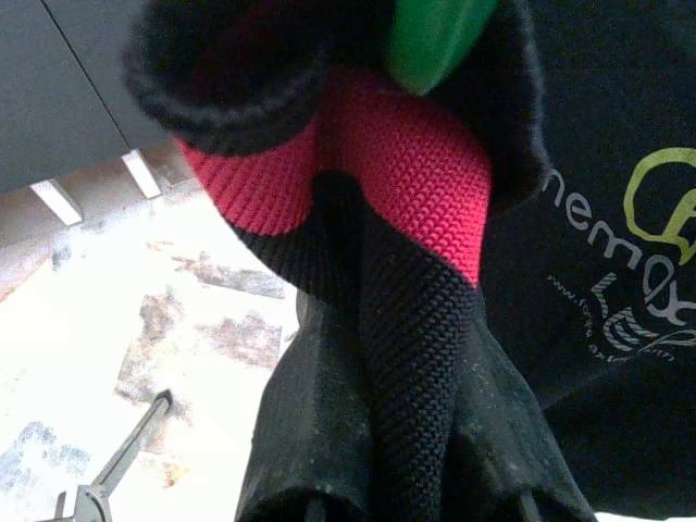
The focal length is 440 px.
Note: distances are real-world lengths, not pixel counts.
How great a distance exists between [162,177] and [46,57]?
471 mm

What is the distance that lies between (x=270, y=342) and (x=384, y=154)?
2.691 ft

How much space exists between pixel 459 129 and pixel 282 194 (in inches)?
1.00

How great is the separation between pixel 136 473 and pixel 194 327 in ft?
0.89

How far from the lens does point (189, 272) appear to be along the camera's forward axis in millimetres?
945

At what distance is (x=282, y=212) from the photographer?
6.1 centimetres

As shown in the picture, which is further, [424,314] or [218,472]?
[218,472]

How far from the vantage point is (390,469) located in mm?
55

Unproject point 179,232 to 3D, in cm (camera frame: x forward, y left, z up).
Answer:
(100.8, 39.0, 7.2)

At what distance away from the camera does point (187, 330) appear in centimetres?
86.8

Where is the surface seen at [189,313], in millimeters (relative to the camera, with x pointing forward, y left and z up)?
(889, 323, -103)

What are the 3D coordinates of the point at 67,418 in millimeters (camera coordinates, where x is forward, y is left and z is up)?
(784, 508, -280)

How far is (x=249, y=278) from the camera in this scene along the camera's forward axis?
930 millimetres

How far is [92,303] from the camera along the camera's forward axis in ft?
2.99

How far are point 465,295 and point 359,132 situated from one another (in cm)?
2.7

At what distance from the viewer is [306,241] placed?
0.07 meters

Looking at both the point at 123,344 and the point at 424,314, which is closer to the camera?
the point at 424,314

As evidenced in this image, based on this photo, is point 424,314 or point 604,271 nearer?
point 424,314

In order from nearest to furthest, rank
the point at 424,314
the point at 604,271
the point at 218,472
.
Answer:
the point at 424,314
the point at 604,271
the point at 218,472

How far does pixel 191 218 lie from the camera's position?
1033 mm

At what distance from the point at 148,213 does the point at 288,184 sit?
43.23 inches

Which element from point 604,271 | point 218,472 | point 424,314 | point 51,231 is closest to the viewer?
point 424,314

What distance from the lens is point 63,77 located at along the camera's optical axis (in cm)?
68.5
